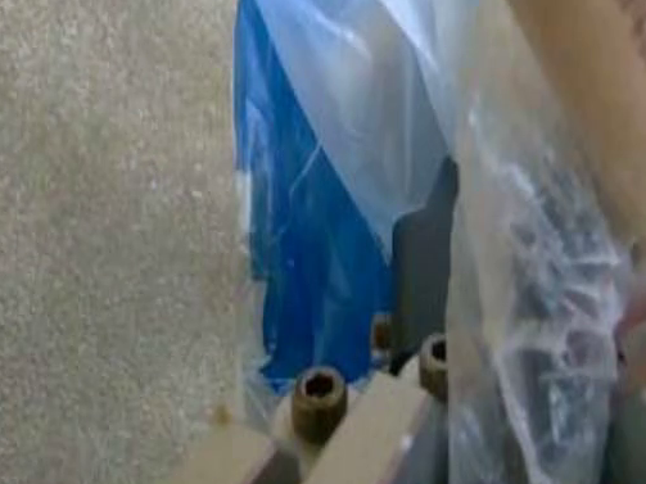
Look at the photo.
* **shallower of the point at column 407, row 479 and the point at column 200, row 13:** point at column 407, row 479
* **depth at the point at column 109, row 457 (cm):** 41.6
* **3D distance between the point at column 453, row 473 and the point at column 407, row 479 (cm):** 1.1
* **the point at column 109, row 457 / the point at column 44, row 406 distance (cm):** 4.5
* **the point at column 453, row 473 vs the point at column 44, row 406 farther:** point at column 44, row 406
